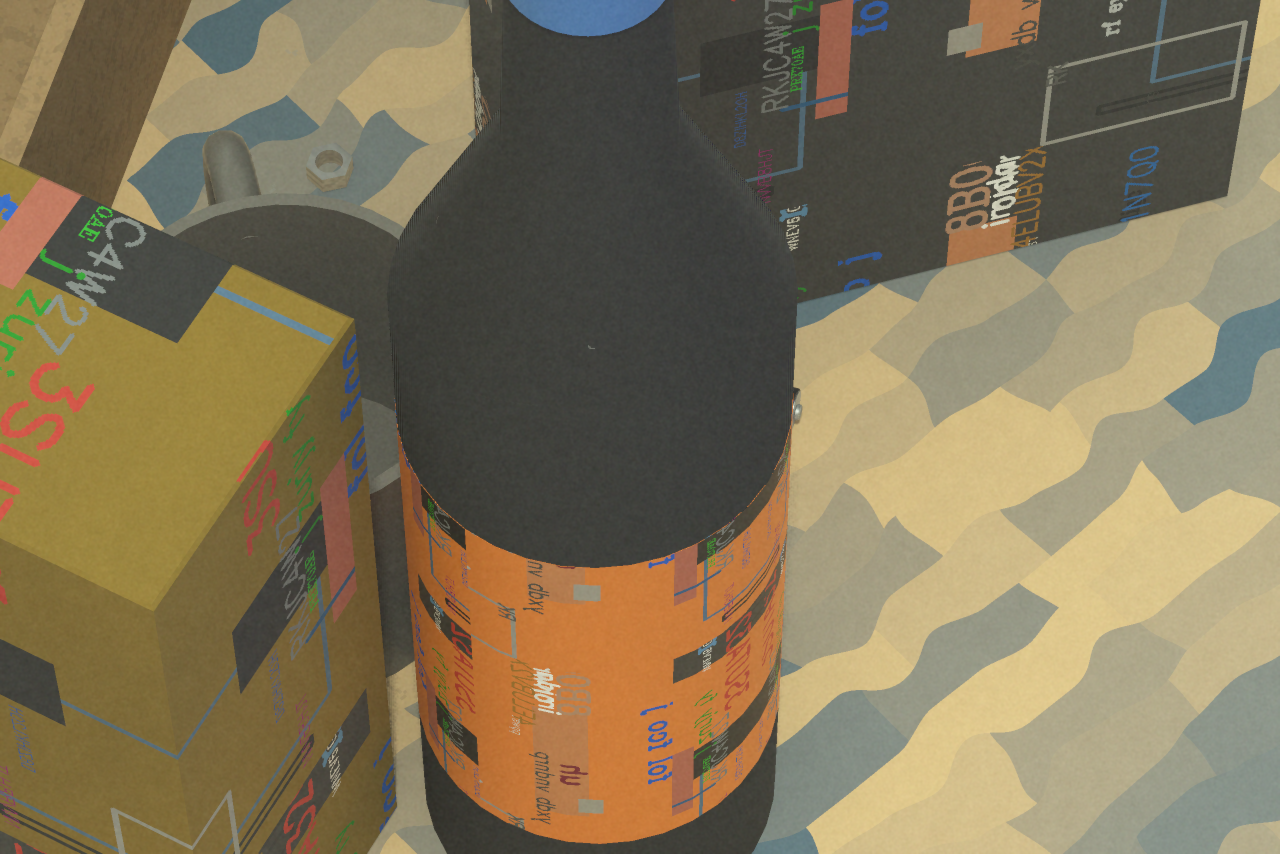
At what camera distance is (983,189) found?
3.698 feet

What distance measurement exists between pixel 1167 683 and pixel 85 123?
272 millimetres

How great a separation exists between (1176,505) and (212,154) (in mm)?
228

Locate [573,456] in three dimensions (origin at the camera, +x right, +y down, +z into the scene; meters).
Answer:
(-0.012, 0.005, 0.901)

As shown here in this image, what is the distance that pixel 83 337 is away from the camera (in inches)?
35.88

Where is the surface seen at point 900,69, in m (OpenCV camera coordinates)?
(0.056, -0.077, 1.078)

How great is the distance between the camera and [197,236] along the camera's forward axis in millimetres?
1068

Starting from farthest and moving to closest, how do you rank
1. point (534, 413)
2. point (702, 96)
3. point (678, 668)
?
point (702, 96)
point (678, 668)
point (534, 413)

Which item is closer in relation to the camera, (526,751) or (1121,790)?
(526,751)

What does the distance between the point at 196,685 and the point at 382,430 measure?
209mm

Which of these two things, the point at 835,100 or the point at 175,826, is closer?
the point at 175,826

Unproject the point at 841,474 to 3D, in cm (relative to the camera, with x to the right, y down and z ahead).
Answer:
(4.5, 1.1, 112.0)

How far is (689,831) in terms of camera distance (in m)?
1.031

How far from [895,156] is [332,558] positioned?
20.4 cm

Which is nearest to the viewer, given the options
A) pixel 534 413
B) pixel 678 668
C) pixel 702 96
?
pixel 534 413

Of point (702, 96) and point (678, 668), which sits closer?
point (678, 668)

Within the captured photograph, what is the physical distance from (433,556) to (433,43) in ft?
0.833

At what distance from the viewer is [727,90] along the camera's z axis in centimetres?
106.6

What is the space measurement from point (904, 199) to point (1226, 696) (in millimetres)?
134

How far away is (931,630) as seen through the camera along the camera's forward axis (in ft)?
3.603

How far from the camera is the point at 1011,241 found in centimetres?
114.9

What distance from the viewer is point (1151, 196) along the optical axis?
115.0 centimetres

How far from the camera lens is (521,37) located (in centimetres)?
84.1
